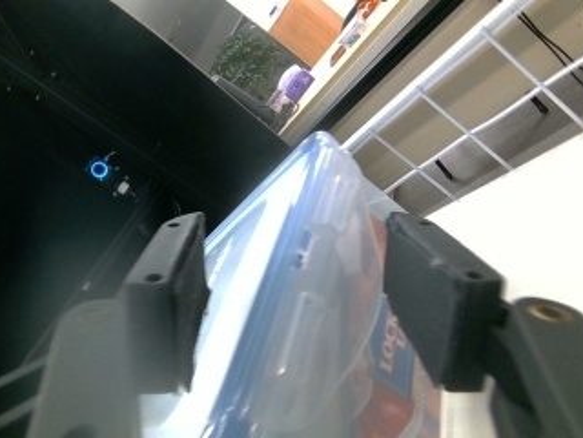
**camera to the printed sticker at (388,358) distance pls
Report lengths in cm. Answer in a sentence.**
I'd estimate 9.1 cm.

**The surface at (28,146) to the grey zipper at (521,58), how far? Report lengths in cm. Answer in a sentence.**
I can't spot any grey zipper.

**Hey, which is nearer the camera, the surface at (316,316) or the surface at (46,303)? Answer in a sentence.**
Pretty sure it's the surface at (316,316).

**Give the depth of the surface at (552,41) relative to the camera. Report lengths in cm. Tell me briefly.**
About 110.2 cm.

